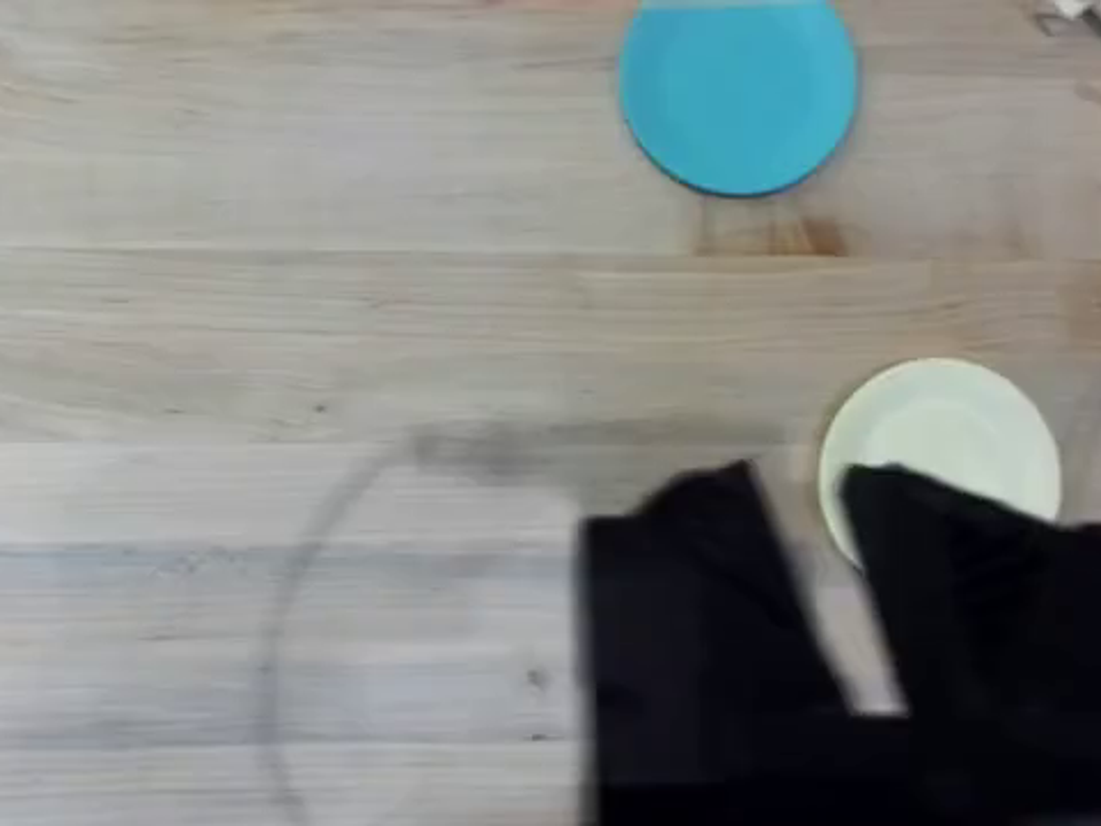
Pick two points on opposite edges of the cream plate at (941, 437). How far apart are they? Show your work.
Actual size ≈ 11.5 cm
Edge pixels: (817, 484), (1045, 422)
Size in pixels = sqrt((1045 - 817)^2 + (484 - 422)^2) = 236 px
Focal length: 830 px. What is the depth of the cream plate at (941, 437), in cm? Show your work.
Distance from the camera = focal length * actual size / size in pixels = 830 * 11.5 / 236 = 40.4 cm
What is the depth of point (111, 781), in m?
0.38
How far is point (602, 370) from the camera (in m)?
0.40
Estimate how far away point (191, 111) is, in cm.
39.8
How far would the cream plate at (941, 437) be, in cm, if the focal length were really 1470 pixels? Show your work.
Distance from the camera = focal length * actual size / size in pixels = 1470 * 11.5 / 236 = 71.6 cm
